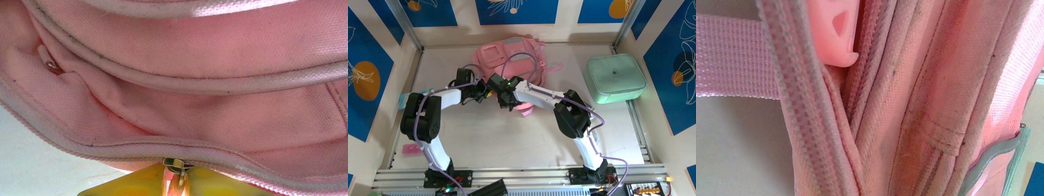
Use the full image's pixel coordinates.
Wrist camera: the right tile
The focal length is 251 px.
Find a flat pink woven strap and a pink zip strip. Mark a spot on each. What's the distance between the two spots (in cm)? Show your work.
Flat pink woven strap: at (700, 54), depth ≈ 8.2 cm
Pink zip strip: at (809, 117), depth ≈ 7.0 cm
Gap across the image ≈ 4.3 cm
Depth gap = 8.2 − 7.0 = 1.2 cm
Total distance = √(gap across the image² + depth gap²) = √(4.3² + 1.2²) = 4.5 cm
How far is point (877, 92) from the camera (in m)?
0.097
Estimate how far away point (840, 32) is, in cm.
7.8
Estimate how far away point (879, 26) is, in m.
0.087
